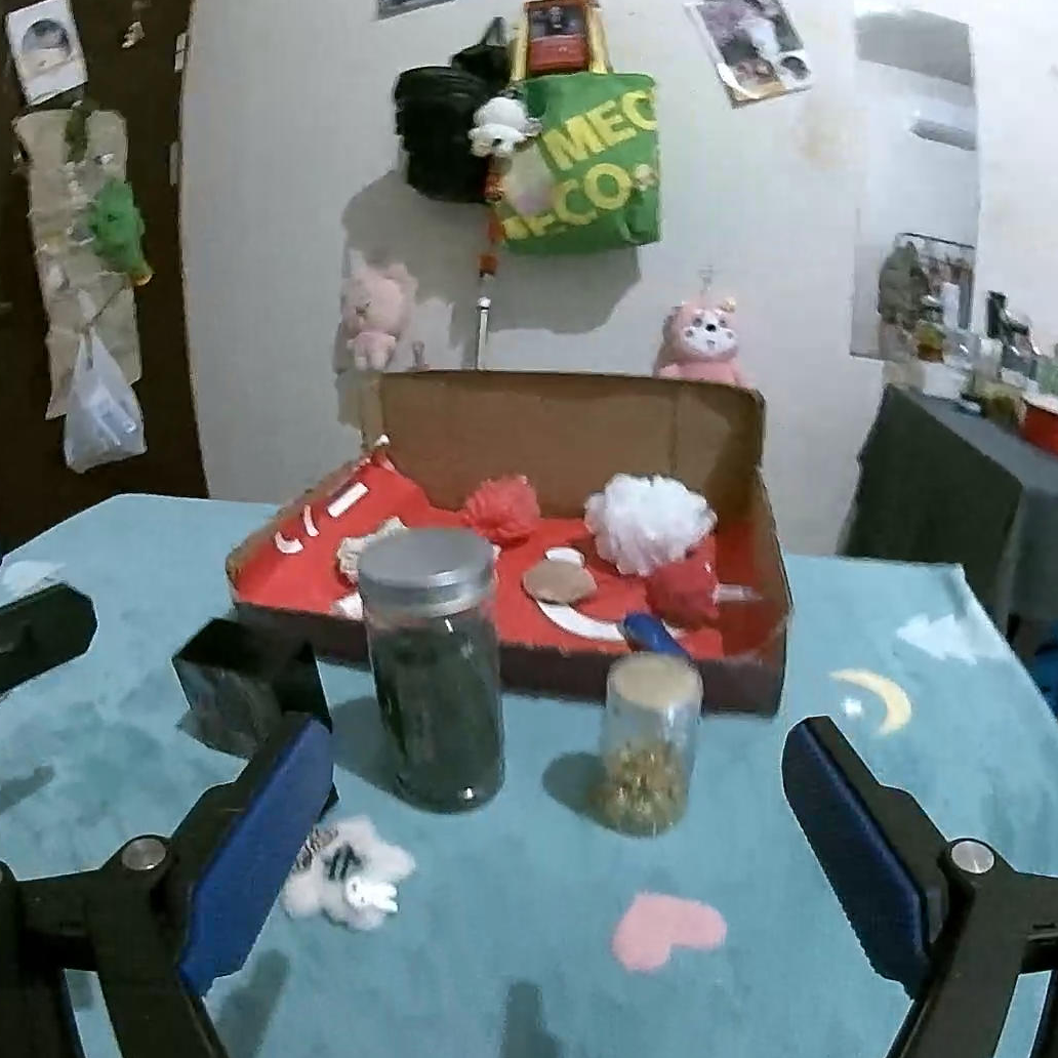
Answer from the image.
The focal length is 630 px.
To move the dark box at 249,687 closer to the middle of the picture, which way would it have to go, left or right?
right
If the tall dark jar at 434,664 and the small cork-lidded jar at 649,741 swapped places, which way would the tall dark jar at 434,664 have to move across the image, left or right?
right
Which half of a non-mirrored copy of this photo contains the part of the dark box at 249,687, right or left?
left
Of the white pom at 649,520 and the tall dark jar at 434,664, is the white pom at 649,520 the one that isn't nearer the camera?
yes
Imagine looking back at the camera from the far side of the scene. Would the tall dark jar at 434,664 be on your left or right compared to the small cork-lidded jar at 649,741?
right
